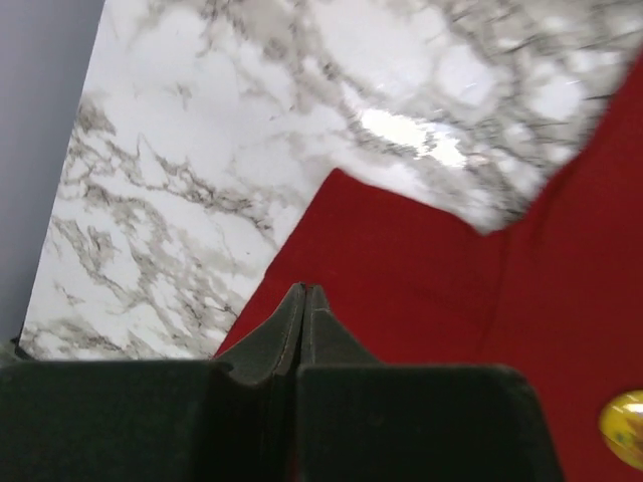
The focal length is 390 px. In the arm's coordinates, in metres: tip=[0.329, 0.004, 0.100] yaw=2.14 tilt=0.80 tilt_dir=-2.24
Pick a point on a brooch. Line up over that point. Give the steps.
Brooch: pixel (625, 429)
Spot straight below the gripper: (362, 259)
Error right in the picture ≈ 0.137 m
Error up in the picture ≈ -0.079 m
Picture right, in the arm's axes = (cos(yaw), sin(yaw)) = (cos(2.14), sin(2.14)) = (-0.539, 0.842)
Picture up, in the arm's axes = (-sin(yaw), cos(yaw)) = (-0.842, -0.539)
Move = error right × picture right + error up × picture up = 0.137 × (-0.539, 0.842) + (-0.079) × (-0.842, -0.539) = (-0.007, 0.158) m
Goal = tip + move = (0.329, 0.004) + (-0.007, 0.158) = (0.322, 0.162) m
Distance to move = √((-0.007)² + 0.158²) = 0.158 m
Lined up before moving (within 0.02 m)? 0.158 ≥ 0.02, so no
